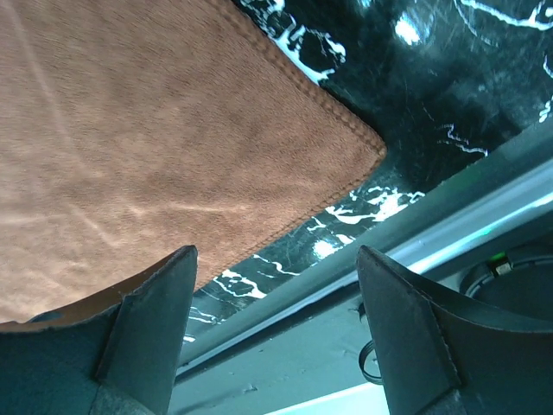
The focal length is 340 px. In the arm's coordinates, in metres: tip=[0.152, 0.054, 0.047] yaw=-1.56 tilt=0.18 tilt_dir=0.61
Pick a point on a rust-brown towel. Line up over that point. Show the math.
Rust-brown towel: pixel (162, 130)
Going straight down, the gripper lands at: (284, 196)
Error right in the picture ≈ -0.058 m
Error up in the picture ≈ 0.038 m
Picture right, in the arm's axes = (cos(yaw), sin(yaw)) = (cos(-1.56), sin(-1.56)) = (0.011, -1.000)
Picture up, in the arm's axes = (-sin(yaw), cos(yaw)) = (1.000, 0.011)
Move = error right × picture right + error up × picture up = -0.058 × (0.011, -1.000) + 0.038 × (1.000, 0.011) = (0.037, 0.058) m
New position = tip + move = (0.152, 0.054) + (0.037, 0.058) = (0.189, 0.112) m
Distance to move = √(0.037² + 0.058²) = 0.069 m
Lined up before the move (within 0.02 m)? 0.069 ≥ 0.02, so no
